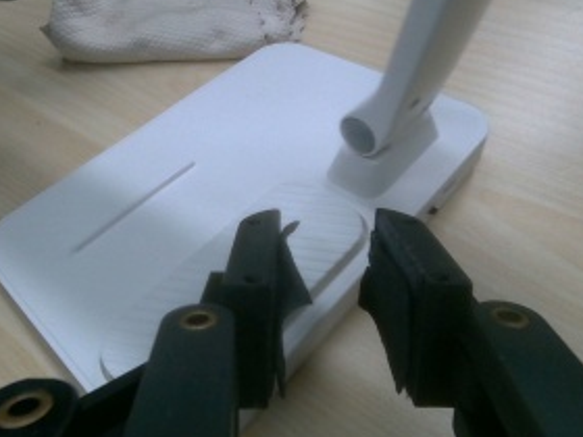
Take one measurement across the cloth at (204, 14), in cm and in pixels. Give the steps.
Real size ≈ 14.2 cm
Edge pixels: (53, 14), (305, 14)
Apparent size = 305 - 53 = 252 px
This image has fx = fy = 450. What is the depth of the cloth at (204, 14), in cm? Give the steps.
Distance from the camera = focal length * real size / apparent size = 450 * 14.2 / 252 = 25.4 cm
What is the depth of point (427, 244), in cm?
8.6
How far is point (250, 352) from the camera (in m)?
0.07
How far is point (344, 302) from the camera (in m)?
0.14
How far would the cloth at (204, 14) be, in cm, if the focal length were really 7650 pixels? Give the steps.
Distance from the camera = focal length * real size / apparent size = 7650 * 14.2 / 252 = 431.1 cm
